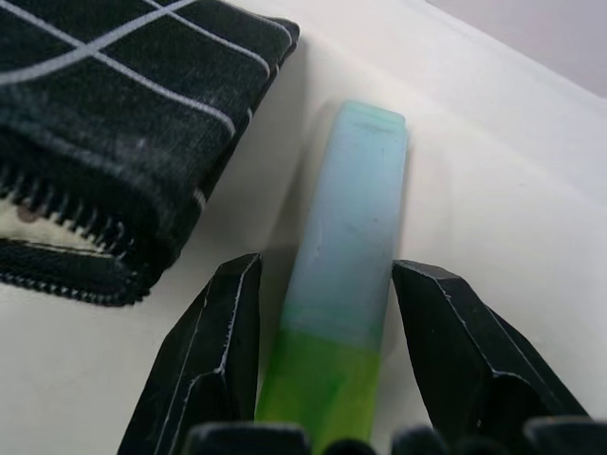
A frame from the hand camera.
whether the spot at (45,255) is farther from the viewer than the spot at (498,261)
no
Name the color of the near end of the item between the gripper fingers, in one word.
Green
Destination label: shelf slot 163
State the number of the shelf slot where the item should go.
The item should go in shelf slot 163.
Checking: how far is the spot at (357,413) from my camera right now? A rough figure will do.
3 inches
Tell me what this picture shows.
Two black gripper fingers are on either side of a pale blue and green bar on a white surface, next to a dark fabric item with white lines.
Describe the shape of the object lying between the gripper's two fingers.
It is a long, narrow bar with slightly rounded corners.
